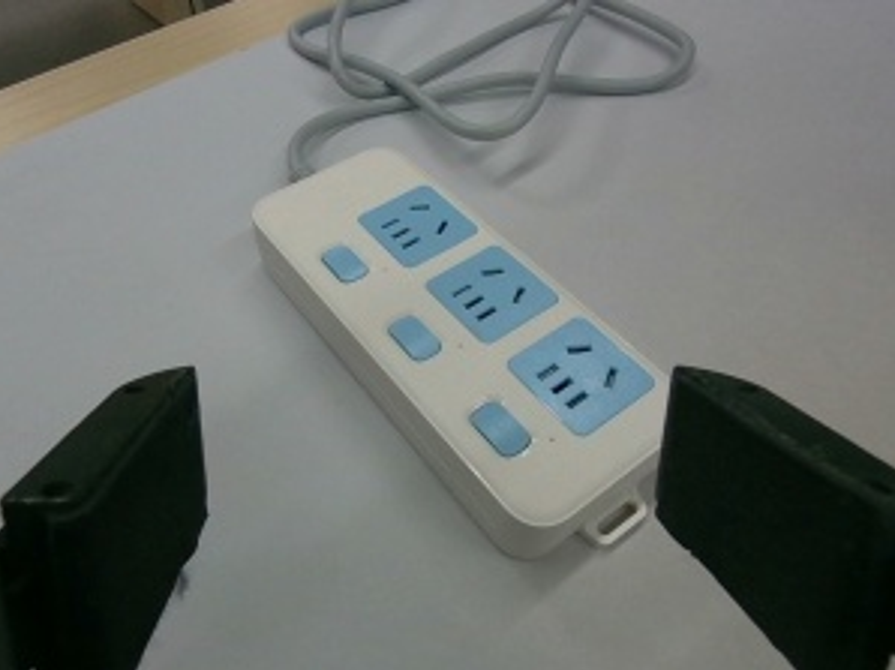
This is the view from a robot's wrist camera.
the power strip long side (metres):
0.174
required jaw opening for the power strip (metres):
0.072
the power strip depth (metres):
0.216
